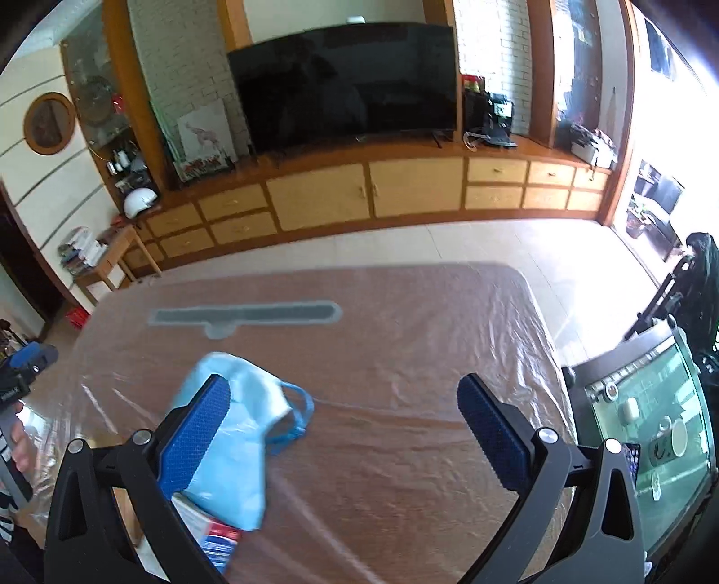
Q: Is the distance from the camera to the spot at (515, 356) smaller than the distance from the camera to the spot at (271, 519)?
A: No.
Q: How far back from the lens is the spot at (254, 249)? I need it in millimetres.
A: 1716 millimetres.
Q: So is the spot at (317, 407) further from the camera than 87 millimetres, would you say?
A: Yes.
